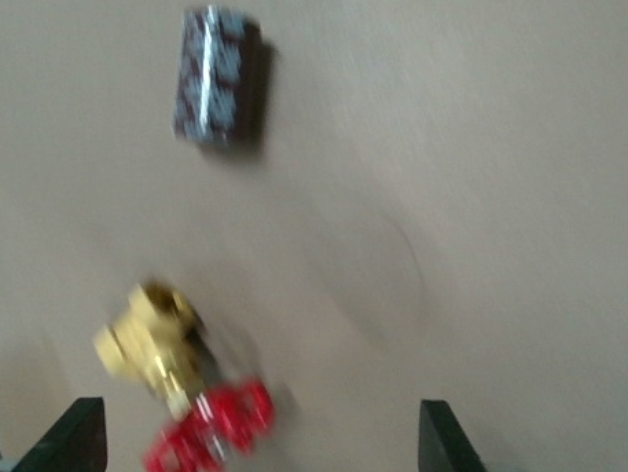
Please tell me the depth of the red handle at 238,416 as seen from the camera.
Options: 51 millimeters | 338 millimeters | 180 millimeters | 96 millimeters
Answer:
180 millimeters
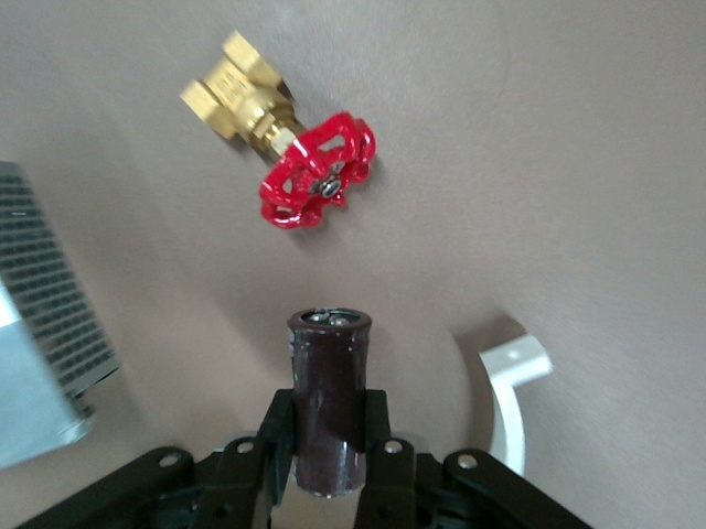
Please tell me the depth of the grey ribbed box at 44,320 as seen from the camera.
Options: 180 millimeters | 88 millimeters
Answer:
180 millimeters
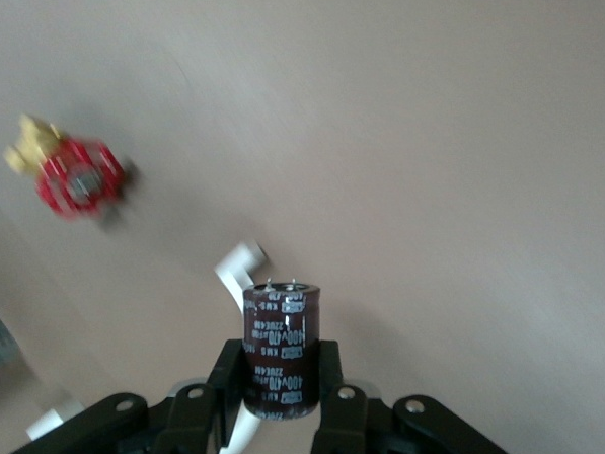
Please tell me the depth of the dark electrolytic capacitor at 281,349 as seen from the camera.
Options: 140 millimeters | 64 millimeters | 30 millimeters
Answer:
140 millimeters
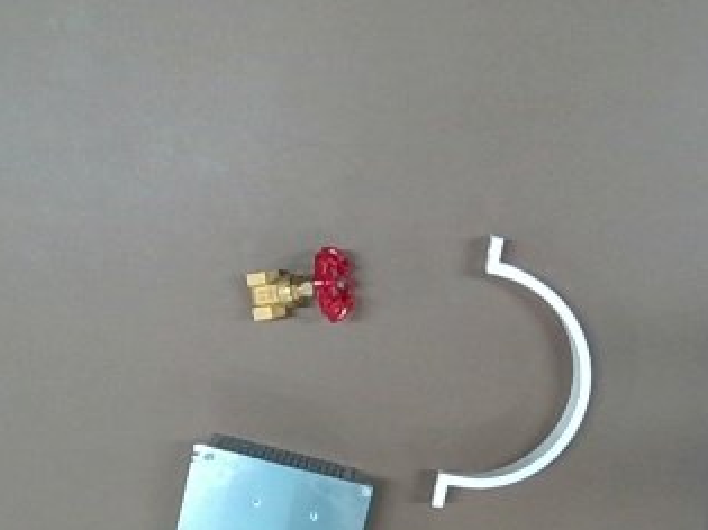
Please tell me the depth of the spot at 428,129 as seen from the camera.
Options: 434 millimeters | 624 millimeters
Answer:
624 millimeters
